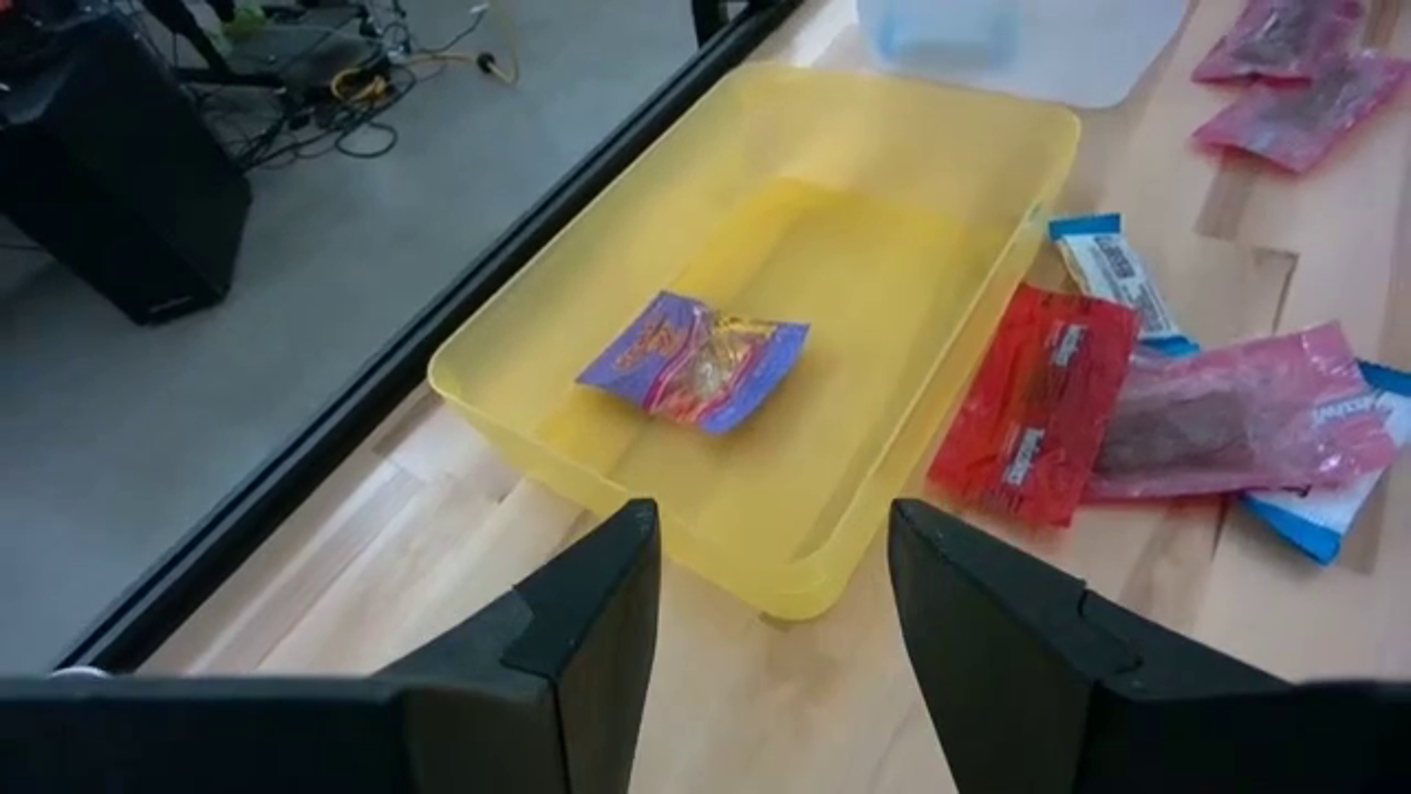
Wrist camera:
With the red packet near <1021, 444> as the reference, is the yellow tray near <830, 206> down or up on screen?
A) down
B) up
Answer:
B) up
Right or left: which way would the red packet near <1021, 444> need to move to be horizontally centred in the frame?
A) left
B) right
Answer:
A) left
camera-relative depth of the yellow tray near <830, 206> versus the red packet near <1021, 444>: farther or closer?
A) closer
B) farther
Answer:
B) farther
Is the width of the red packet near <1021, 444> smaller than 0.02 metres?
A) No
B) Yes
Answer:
A) No
